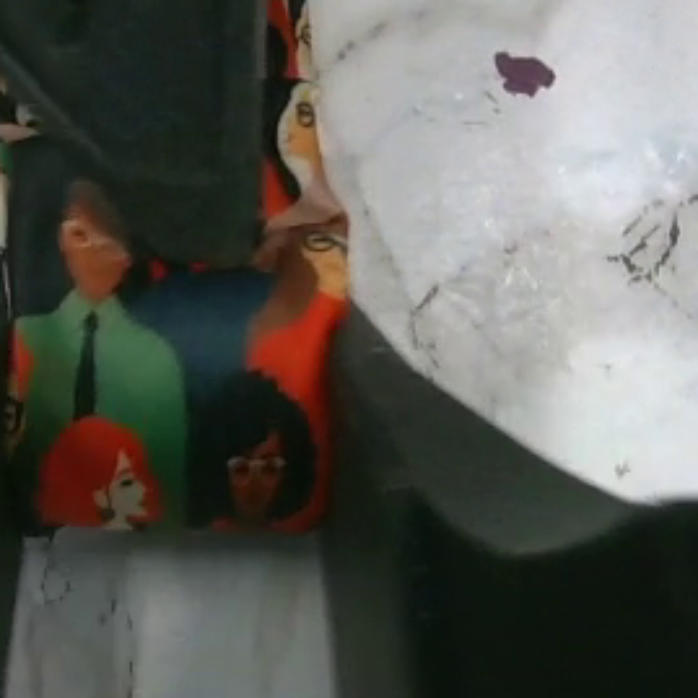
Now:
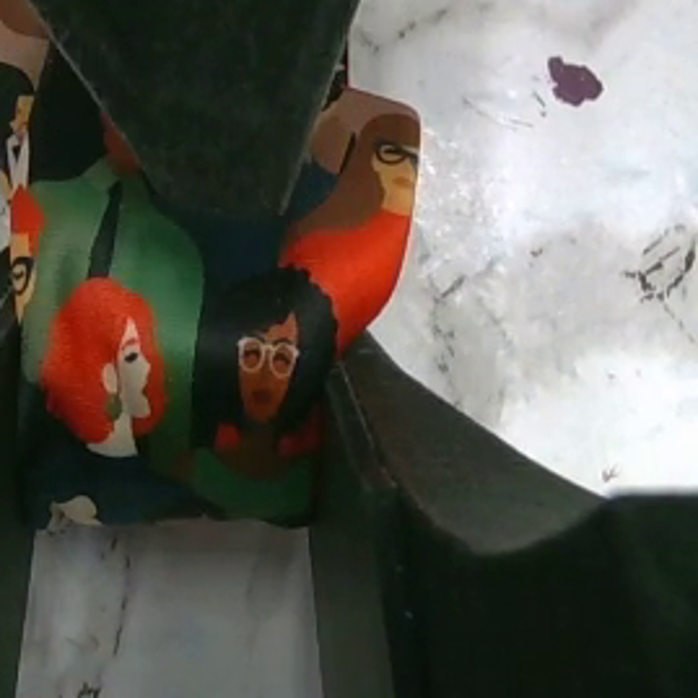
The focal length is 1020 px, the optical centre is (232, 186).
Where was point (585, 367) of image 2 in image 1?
[579, 360]
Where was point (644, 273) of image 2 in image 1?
[628, 255]
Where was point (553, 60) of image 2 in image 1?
[500, 56]
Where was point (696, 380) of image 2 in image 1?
out of view
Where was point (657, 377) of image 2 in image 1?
[659, 360]
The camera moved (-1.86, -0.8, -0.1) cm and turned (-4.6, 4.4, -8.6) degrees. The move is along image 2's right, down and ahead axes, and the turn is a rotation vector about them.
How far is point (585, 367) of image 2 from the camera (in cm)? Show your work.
In image 1: (579, 360)
Lens distortion: small
With the camera's turn undone = (579, 360) rotated by (4.6, -4.4, 8.6) degrees = (468, 316)
Parallax in x = 468 − 585 = -117 px
Pixels from centre = 468 − 232 = 236 px
Depth = (focal length × move right − pixels from centre × move ahead) ÷ parallax = (1020 × (-1.86) − 236 × (-0.1)) ÷ (-117) = (-1897.2 − (-23.6)) ÷ (-117) = -1873.6 ÷ (-117) = 16.0 cm
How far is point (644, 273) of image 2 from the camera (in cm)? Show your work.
In image 1: (628, 255)
Lens distortion: small
With the camera's turn undone = (628, 255) rotated by (4.6, -4.4, 8.6) degrees = (531, 223)
Parallax in x = 531 − 644 = -113 px
Pixels from centre = 531 − 232 = 299 px
Depth = (focal length × move right − pixels from centre × move ahead) ÷ parallax = (1020 × (-1.86) − 299 × (-0.1)) ÷ (-113) = (-1897.2 − (-29.9)) ÷ (-113) = -1867.3 ÷ (-113) = 16.5 cm
